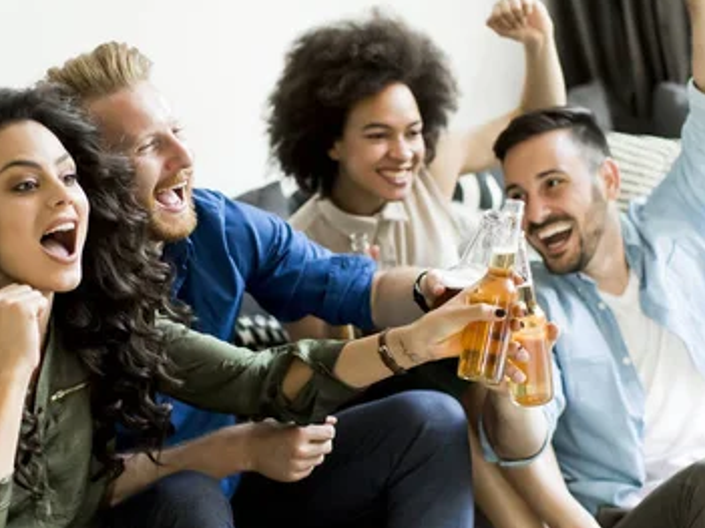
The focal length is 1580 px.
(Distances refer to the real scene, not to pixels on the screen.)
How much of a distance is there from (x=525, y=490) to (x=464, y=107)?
201 cm

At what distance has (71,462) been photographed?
2.17 metres

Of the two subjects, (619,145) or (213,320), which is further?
(619,145)

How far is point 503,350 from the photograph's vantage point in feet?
7.02

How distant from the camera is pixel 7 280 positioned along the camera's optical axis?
6.87 feet

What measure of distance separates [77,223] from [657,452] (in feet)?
3.51

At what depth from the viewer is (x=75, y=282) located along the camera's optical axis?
6.79 ft

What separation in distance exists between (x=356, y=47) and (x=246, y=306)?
0.53 metres

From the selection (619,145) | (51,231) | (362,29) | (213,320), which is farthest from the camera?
(619,145)

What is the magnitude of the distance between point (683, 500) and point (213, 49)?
5.54 ft

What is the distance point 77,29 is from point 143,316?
114 centimetres

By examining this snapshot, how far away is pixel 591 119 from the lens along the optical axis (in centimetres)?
269

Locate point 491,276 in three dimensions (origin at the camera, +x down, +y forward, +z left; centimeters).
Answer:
(2, 213, -19)

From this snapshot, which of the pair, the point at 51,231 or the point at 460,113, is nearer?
the point at 51,231

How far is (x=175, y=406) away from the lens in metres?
2.43

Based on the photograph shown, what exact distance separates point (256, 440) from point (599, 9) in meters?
2.58

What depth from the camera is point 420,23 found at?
13.5 feet

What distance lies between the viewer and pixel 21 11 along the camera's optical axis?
309 cm

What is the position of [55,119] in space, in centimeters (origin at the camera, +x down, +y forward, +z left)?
(-20, 214, 41)

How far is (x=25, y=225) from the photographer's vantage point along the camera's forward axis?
80.5 inches

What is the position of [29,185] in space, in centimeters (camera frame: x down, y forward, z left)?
(-10, 207, 43)

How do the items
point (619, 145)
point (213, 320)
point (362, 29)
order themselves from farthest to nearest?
point (619, 145)
point (362, 29)
point (213, 320)

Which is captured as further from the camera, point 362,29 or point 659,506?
point 362,29
